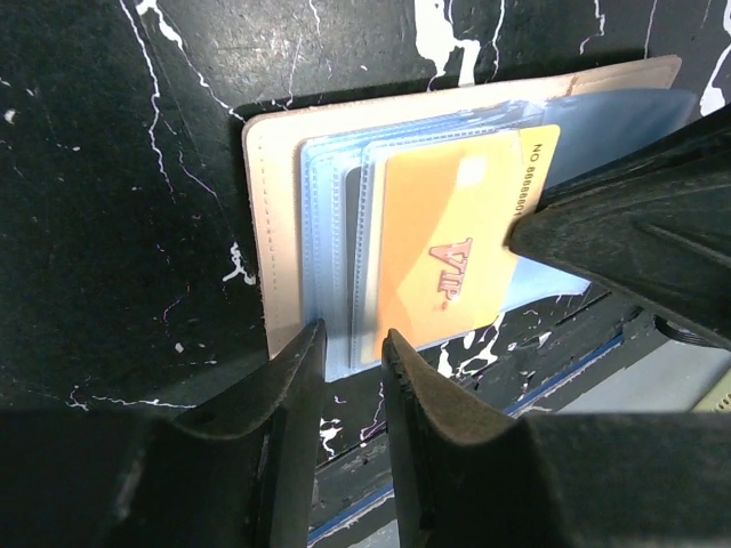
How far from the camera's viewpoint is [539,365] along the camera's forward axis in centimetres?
28.0

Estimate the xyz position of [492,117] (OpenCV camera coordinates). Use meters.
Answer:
(0.039, -0.047, 0.130)

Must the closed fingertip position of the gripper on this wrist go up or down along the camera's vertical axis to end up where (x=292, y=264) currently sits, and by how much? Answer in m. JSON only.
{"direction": "up", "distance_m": 0.023}

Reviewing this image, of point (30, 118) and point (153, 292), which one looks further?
point (153, 292)

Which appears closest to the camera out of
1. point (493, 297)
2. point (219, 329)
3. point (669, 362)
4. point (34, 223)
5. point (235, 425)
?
point (235, 425)

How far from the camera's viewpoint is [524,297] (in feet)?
0.664

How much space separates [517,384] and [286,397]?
0.233 m

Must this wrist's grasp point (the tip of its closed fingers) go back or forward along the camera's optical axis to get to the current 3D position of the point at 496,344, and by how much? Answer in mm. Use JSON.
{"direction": "forward", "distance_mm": 82}

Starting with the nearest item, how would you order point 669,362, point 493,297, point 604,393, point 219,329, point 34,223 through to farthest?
point 34,223
point 219,329
point 493,297
point 604,393
point 669,362

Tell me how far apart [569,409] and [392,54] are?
34.2cm

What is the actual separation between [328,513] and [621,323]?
0.232 metres

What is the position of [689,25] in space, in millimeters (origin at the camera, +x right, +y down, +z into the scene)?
(119, -90, 158)

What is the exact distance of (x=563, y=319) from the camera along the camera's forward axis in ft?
0.844

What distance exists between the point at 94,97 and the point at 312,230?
0.057 m

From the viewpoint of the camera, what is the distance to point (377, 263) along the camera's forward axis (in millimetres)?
136

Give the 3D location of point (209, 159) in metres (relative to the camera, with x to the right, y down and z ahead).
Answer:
(-0.034, -0.027, 0.104)

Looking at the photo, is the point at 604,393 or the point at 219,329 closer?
the point at 219,329

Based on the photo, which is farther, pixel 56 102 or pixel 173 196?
pixel 173 196

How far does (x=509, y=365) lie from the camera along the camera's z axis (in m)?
0.258

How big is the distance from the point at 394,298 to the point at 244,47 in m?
0.087

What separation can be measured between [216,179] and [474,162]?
0.070 meters

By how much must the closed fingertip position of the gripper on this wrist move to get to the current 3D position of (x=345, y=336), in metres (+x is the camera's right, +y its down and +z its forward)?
(-0.002, 0.001, 0.005)

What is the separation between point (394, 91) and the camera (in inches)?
4.60

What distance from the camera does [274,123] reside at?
0.103m

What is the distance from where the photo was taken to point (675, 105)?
0.544 ft

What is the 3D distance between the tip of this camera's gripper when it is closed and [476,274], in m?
0.050

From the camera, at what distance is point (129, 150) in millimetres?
94
